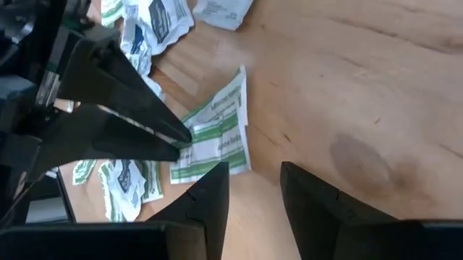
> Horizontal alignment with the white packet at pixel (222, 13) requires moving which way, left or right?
Left.
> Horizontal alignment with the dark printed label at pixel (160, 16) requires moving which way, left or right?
Left.
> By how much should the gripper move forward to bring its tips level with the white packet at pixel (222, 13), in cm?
6.3 centimetres.
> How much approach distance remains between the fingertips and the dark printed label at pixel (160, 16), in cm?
10.9 centimetres.
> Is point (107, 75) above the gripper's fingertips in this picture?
Yes.
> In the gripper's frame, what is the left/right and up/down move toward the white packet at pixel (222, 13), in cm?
Left 1.9 centimetres; up 7.2 centimetres.
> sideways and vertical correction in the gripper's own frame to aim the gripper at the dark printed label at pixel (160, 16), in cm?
Left 7.1 centimetres; up 7.5 centimetres.
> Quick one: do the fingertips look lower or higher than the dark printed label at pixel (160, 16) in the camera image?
Lower.
